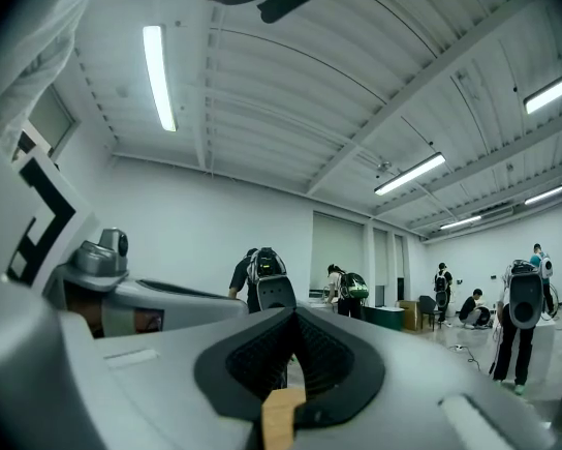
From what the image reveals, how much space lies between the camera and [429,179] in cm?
194.9

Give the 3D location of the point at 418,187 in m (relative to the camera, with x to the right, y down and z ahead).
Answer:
(2.528, -0.721, 2.233)

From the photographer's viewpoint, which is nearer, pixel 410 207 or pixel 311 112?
pixel 311 112

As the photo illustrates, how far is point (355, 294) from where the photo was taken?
1828mm

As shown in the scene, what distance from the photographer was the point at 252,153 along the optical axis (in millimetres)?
2253

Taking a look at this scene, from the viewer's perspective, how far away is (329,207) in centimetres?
319.2

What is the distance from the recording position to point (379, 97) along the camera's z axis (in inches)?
44.81

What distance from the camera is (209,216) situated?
2.37 meters

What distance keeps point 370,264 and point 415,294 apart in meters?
2.09

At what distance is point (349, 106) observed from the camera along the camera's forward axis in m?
1.33

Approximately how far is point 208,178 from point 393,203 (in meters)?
3.61

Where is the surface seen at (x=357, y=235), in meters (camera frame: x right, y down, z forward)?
(1.812, 0.237, 3.410)

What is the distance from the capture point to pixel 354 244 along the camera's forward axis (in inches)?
130.07

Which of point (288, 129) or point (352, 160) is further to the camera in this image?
point (352, 160)

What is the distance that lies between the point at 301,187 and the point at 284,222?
28.42 inches

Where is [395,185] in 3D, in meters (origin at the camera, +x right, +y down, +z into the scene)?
(1.642, -0.589, 1.898)

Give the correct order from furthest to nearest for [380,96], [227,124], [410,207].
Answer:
[410,207] > [227,124] > [380,96]

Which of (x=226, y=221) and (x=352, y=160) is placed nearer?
(x=352, y=160)

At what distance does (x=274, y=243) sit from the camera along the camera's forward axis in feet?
8.47

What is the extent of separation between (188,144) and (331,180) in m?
2.41

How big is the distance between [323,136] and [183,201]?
226.6 cm

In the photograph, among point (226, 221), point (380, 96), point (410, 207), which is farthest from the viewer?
point (410, 207)

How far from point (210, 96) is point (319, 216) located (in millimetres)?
2694
